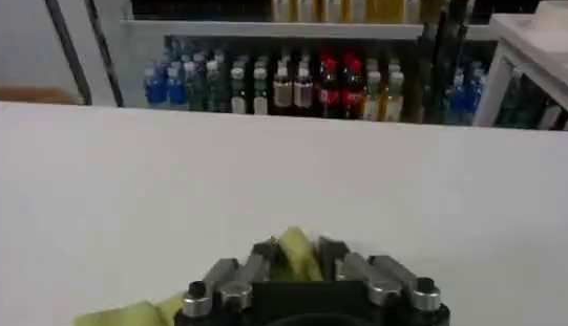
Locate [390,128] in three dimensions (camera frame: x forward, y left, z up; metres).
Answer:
(0.356, -0.109, 0.035)

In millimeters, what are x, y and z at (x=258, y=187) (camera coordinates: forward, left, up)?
(283, 20, -20)

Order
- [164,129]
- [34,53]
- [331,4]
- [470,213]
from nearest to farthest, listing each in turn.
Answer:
[470,213] < [164,129] < [331,4] < [34,53]

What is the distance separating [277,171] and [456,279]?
15.8 cm

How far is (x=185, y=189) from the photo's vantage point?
282 millimetres

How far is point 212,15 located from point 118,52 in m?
0.323

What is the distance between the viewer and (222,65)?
44.77 inches

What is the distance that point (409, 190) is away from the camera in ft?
0.900

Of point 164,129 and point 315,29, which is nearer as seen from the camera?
point 164,129

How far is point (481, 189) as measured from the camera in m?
0.274

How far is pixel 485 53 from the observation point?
1060mm

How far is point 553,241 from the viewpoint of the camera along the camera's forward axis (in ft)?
0.741

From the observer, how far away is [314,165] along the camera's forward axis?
1.002ft

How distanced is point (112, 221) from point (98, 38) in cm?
93.8

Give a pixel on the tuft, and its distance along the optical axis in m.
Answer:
(296, 254), 0.213 m

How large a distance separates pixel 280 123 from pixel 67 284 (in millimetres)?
238

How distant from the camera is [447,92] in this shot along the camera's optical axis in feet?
3.299

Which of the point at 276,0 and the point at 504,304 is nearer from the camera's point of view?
the point at 504,304
